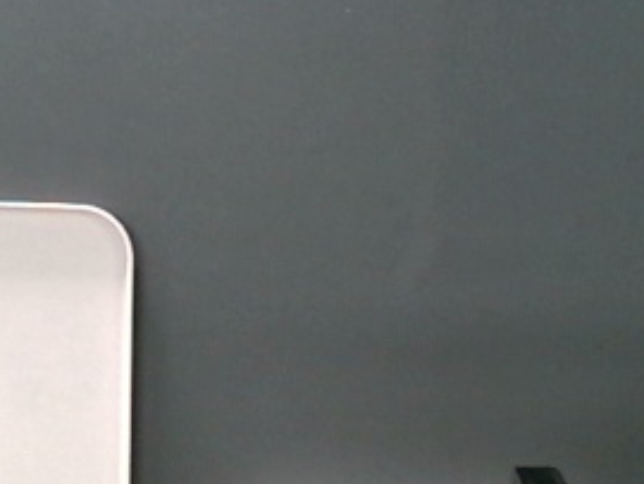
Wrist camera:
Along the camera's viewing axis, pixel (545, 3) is 0.552 m out.
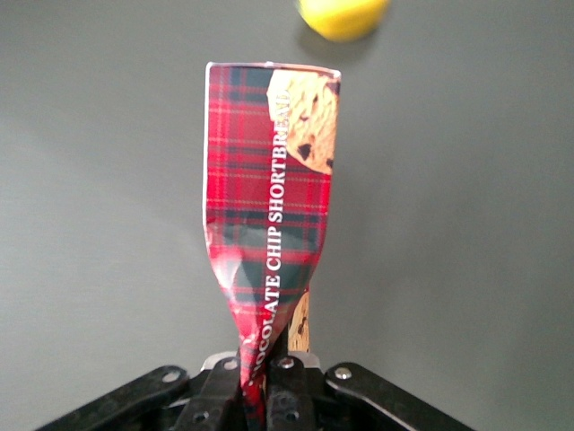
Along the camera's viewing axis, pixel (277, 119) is 0.094 m out.
